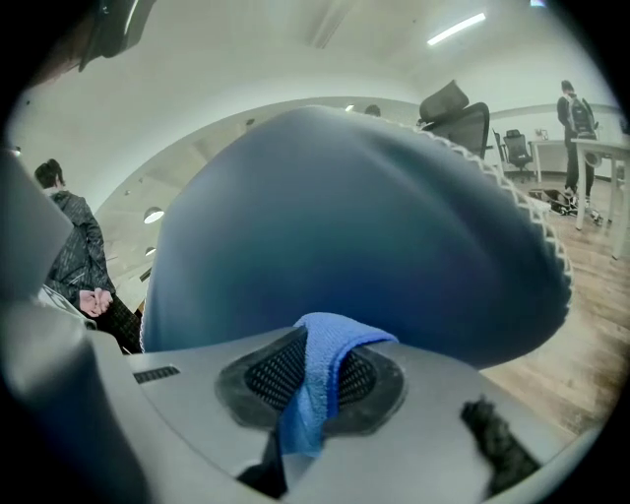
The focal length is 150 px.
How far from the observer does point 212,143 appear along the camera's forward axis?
3.093 metres
